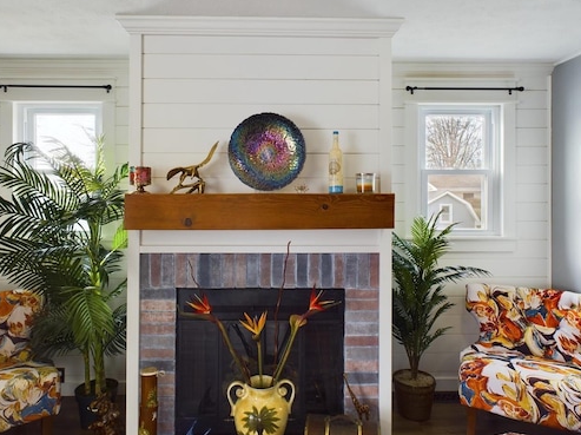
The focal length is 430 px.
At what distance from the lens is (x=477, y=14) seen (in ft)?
7.61

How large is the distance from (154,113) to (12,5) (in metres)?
0.90

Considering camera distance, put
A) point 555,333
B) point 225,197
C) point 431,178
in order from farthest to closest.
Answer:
point 431,178
point 555,333
point 225,197

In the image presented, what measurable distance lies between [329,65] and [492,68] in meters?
1.54

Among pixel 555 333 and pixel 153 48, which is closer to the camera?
pixel 153 48

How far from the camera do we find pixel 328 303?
2.40 metres

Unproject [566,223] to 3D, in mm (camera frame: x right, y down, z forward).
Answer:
(1953, 37, 3106)

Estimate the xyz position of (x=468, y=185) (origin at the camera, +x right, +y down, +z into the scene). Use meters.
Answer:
(1.36, -0.25, 3.31)

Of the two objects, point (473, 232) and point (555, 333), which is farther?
point (473, 232)

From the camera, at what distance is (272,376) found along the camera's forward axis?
7.65 ft

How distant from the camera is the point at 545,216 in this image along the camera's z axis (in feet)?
10.8

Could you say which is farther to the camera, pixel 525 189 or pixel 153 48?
pixel 525 189

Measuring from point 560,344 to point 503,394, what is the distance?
22.7 inches

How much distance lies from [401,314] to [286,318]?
3.10ft

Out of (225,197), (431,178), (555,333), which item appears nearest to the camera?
(225,197)

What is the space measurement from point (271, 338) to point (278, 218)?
72 cm

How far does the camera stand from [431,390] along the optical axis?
286 cm

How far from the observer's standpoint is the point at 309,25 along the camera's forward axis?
2333 millimetres

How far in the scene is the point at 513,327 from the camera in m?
2.88

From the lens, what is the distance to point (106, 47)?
2.83 m

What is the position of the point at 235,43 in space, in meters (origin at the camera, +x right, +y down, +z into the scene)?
(-0.31, -0.98, 2.35)

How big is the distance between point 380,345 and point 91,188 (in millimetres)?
2022

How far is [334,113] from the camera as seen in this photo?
2.40 m
